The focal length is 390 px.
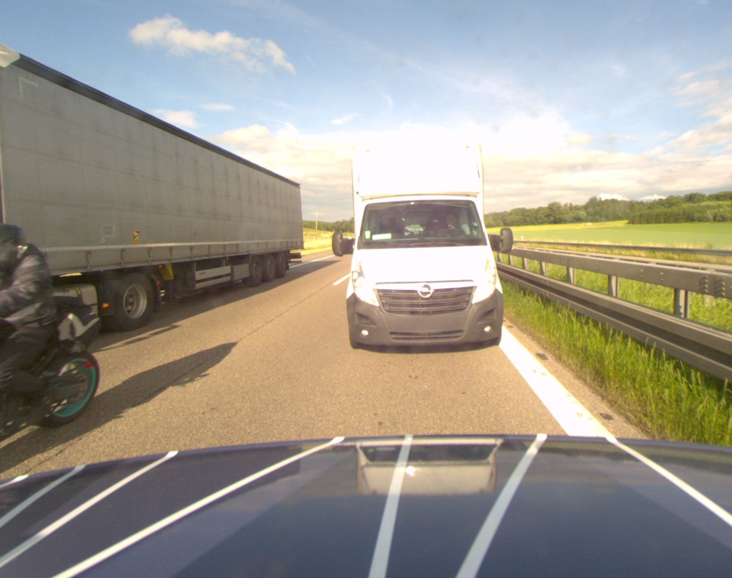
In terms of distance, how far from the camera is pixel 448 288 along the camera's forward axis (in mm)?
4701

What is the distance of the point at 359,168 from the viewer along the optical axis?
6.00 m

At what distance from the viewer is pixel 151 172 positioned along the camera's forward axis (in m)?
7.74

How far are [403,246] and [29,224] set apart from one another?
16.7 ft

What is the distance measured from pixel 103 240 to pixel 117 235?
316mm

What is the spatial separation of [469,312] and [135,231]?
19.9ft

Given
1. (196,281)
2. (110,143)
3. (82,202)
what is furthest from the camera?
(196,281)

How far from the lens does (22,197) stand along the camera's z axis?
5326 mm

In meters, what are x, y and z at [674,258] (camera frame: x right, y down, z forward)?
(18.70, -1.75, 21.77)

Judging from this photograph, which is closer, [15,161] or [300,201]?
[15,161]

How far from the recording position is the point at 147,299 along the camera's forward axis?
781 cm

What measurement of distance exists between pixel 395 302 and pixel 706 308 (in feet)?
9.40

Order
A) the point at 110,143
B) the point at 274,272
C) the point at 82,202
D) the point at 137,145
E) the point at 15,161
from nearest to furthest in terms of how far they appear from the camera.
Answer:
the point at 15,161 < the point at 82,202 < the point at 110,143 < the point at 137,145 < the point at 274,272

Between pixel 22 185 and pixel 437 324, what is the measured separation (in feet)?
17.9

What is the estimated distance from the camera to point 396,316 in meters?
4.62

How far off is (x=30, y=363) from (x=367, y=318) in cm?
283

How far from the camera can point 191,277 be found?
9.48 metres

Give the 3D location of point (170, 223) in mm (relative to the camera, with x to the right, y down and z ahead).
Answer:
(-3911, -1357, 8384)

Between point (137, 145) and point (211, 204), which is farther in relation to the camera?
point (211, 204)

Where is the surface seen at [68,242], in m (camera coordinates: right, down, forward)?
(-4.13, -0.69, 6.01)

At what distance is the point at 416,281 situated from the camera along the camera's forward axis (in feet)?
15.7

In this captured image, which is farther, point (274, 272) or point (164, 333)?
point (274, 272)

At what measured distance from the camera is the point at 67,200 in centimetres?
596
